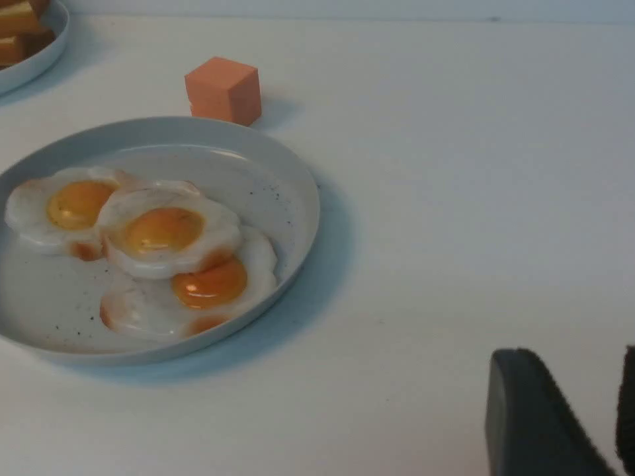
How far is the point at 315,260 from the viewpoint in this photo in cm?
32.0

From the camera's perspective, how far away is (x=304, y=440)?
244 millimetres

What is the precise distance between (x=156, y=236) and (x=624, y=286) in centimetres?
23.7

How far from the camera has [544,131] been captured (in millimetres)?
404

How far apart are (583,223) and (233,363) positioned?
0.683 ft

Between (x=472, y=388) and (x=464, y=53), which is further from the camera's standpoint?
(x=464, y=53)

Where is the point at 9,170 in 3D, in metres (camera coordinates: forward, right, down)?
(0.348, -0.174, -0.038)

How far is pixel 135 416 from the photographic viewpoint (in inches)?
10.03

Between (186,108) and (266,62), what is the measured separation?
0.282ft

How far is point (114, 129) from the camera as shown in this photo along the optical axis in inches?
15.02

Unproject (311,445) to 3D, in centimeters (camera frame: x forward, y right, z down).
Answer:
(24.2, -0.3, 8.4)

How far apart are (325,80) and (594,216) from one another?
22.5cm

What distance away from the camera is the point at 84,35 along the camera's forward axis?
0.525m

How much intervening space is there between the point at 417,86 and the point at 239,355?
0.269 meters

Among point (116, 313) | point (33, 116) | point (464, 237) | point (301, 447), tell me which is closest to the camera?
point (301, 447)

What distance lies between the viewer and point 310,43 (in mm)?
510

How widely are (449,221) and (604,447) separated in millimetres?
145

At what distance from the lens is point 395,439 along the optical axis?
0.795 ft

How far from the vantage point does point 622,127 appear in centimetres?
40.6

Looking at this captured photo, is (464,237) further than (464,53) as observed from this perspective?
No

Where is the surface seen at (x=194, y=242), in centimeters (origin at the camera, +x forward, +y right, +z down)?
(30.4, -6.2, 0.3)

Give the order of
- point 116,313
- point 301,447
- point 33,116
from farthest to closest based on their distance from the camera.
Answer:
point 33,116 > point 116,313 > point 301,447

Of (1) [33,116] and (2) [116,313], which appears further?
(1) [33,116]
